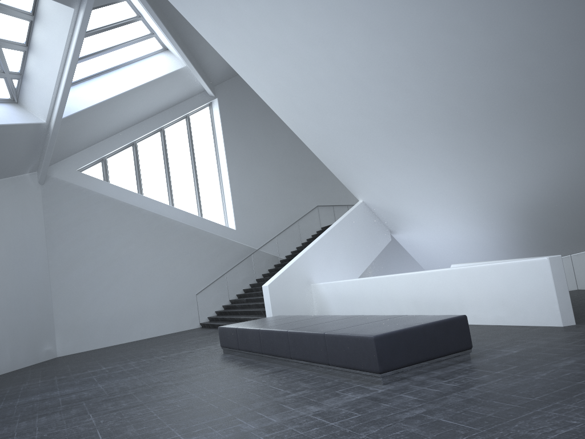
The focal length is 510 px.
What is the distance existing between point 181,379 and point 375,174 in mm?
9303

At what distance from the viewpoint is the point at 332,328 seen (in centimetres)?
726

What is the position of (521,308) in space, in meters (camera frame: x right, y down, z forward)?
(3.84, 1.49, 8.49)

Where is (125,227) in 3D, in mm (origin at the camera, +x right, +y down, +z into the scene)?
(-6019, 298, 18250)

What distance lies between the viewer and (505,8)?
7.33m

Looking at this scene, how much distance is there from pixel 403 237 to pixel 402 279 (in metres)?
8.41

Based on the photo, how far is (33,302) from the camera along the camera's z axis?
49.9 feet

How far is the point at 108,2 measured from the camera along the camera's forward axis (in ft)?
44.8

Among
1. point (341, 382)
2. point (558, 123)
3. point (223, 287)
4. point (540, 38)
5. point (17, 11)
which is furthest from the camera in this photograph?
point (223, 287)

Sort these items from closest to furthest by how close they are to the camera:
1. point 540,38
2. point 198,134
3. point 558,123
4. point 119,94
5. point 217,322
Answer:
1. point 540,38
2. point 558,123
3. point 119,94
4. point 217,322
5. point 198,134

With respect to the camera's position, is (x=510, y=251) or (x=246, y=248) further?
(x=246, y=248)

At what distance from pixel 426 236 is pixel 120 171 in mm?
11552

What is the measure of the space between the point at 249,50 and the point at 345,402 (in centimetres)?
997

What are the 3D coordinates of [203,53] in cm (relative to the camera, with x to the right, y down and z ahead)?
(-341, -637, 1945)

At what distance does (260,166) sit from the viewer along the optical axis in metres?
23.1

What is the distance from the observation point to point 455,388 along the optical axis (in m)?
5.22

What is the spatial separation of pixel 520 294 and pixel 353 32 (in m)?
5.72

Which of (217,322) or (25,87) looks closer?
(25,87)

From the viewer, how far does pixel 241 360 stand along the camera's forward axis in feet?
30.8

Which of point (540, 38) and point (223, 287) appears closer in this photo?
point (540, 38)

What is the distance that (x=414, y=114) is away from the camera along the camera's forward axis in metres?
11.2

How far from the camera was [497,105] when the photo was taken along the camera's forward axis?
934 cm

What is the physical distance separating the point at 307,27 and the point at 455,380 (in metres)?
7.81
